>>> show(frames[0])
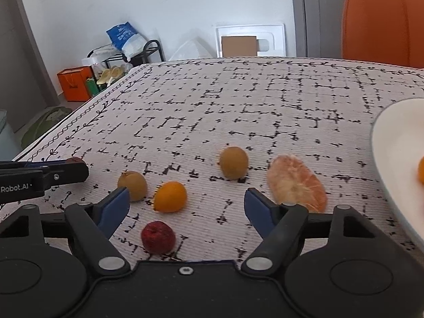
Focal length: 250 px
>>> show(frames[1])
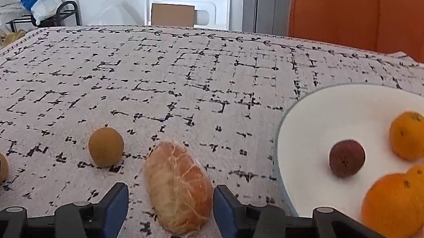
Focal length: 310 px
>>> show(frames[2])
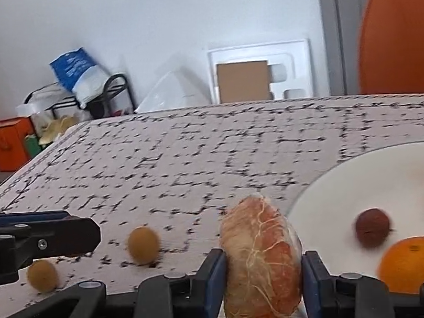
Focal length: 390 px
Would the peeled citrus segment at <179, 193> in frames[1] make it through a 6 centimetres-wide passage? yes
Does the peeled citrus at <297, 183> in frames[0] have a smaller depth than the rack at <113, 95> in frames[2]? yes
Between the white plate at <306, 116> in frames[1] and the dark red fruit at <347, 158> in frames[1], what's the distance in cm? 4.1
